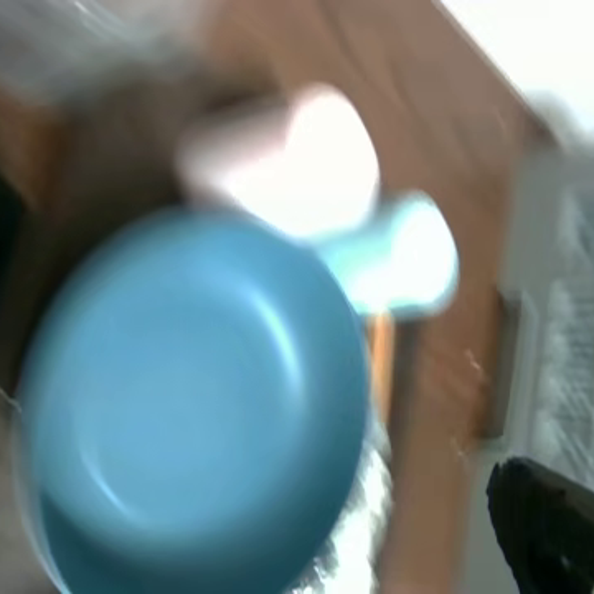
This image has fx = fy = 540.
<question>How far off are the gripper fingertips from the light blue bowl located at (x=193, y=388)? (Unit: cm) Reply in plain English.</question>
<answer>Straight-line range from the fingertips to the light blue bowl located at (x=193, y=388): 20.3 centimeters.</answer>
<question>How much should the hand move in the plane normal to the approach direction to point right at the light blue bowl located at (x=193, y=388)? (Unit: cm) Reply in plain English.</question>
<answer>In gripper coordinates, pointing the fingers straight at the light blue bowl located at (x=193, y=388) calls for a shift of 2.4 centimeters to the left and 10.3 centimeters down.</answer>
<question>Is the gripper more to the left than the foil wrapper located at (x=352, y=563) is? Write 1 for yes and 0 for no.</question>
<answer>1</answer>
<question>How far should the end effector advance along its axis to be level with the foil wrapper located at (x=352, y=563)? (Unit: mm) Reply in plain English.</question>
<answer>The axial distance from the jaws to the foil wrapper located at (x=352, y=563) is 186 millimeters.</answer>
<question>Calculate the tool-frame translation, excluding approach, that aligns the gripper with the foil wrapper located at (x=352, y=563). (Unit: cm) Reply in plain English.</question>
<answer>In gripper coordinates, pointing the fingers straight at the foil wrapper located at (x=352, y=563) calls for a shift of 8.1 centimeters to the right and 26.2 centimeters down.</answer>
